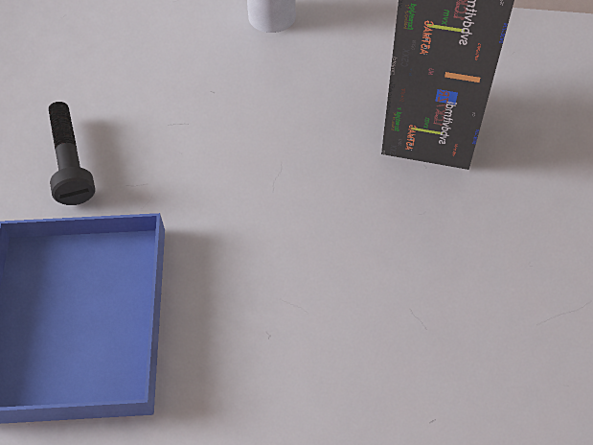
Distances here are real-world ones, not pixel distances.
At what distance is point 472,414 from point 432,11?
0.249m

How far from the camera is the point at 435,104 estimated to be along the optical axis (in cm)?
52.5

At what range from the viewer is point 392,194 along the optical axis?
0.562 meters

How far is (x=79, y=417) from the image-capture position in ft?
1.532

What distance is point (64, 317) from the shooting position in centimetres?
50.6

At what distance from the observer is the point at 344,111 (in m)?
0.609

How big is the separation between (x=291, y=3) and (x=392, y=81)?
0.174 m

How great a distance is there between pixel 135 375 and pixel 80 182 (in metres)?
0.148

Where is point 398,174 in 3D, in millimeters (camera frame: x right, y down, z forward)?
(77, -37, 572)

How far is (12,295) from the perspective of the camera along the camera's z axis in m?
0.516

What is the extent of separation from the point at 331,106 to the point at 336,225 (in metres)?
0.116

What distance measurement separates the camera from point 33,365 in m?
0.487

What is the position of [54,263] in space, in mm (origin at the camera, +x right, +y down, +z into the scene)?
(-169, 28, 530)

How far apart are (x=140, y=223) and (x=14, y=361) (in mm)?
122

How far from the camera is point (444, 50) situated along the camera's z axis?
1.589 ft

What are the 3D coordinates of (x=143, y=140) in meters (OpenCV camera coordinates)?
(-0.120, -0.064, 0.596)

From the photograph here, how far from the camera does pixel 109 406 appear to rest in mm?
454
